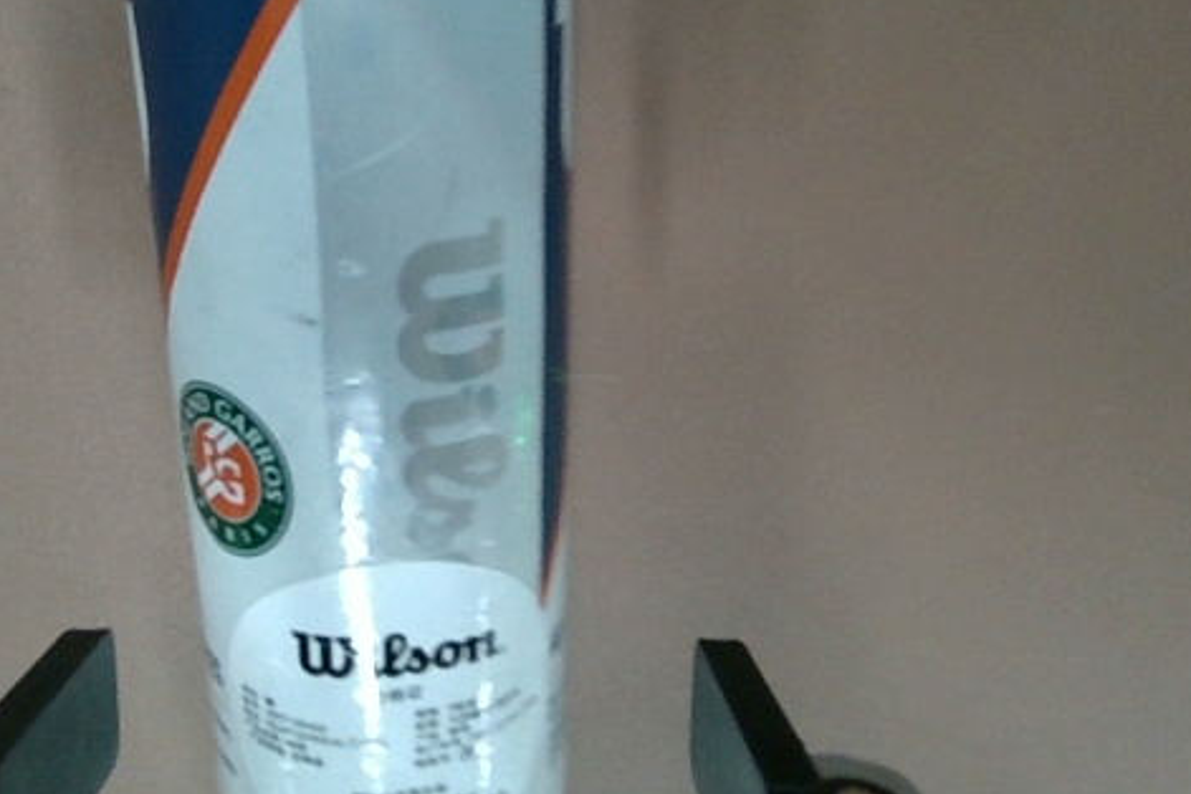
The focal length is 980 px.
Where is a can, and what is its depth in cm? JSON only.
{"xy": [370, 342], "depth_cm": 14.7}
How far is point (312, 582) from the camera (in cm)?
16.0
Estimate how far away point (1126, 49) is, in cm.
21.5
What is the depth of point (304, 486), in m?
0.155
